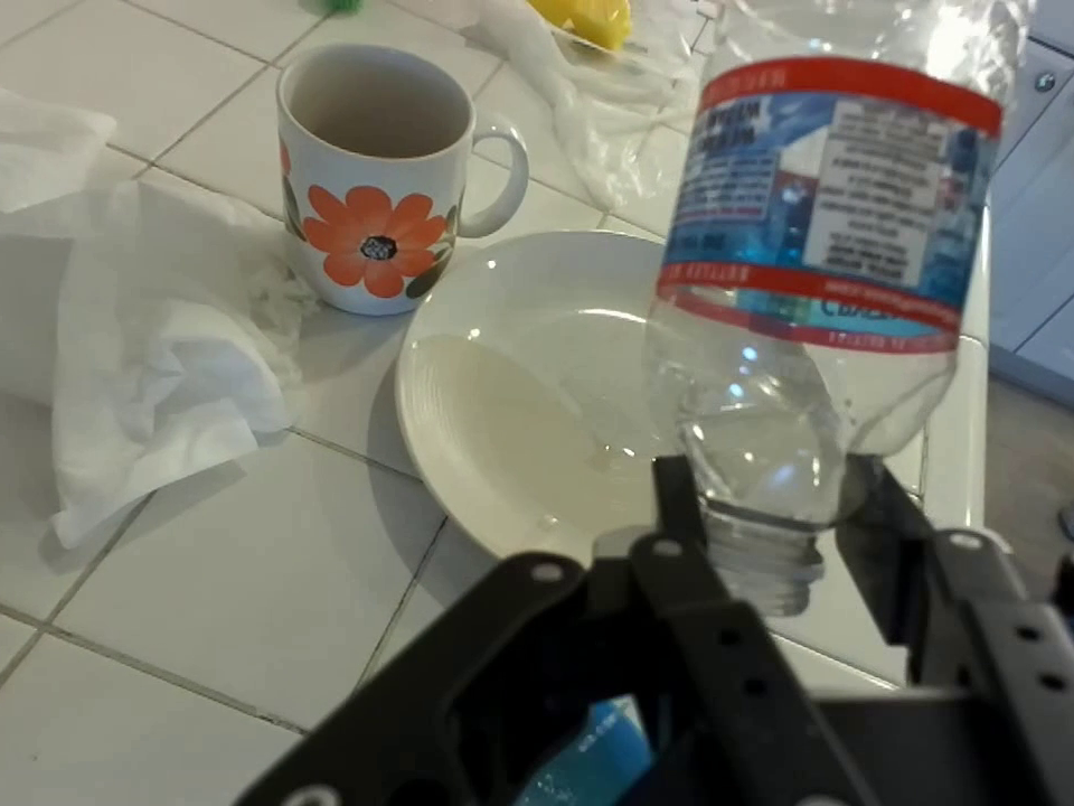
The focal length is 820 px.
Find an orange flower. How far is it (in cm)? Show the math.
Location: (373, 239)
Opposite edges: (303, 231), (428, 249)
Size in pixels = sqrt((428 - 303)^2 + (249 - 231)^2) = 126 px
Physical size ≈ 5.4 cm
Distance = focal length * physical size / size in pixels = 820 * 5.4 / 126 = 35.1 cm
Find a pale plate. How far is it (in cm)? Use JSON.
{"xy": [527, 423], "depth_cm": 39.4}
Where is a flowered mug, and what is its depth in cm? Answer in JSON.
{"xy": [383, 127], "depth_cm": 38.5}
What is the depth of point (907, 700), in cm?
9.6
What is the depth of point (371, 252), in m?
0.367
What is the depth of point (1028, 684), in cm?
8.8
